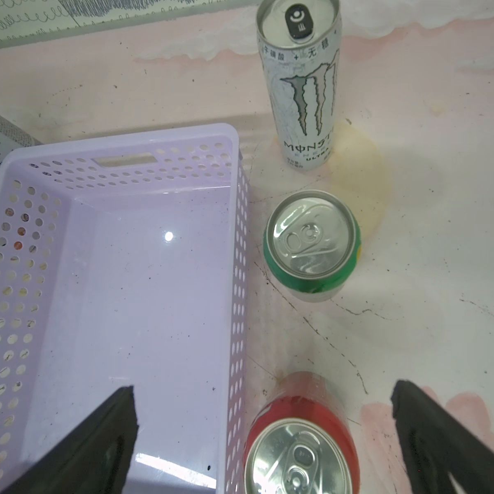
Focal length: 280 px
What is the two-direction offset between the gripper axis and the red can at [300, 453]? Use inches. 0.8 inches to the right, 2.7 inches down
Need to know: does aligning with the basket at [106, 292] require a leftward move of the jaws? Yes
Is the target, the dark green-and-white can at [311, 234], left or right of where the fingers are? Right
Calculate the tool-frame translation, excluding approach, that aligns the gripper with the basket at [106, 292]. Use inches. 7.1 inches to the left, 4.0 inches down
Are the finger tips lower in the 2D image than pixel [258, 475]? No
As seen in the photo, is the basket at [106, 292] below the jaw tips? No
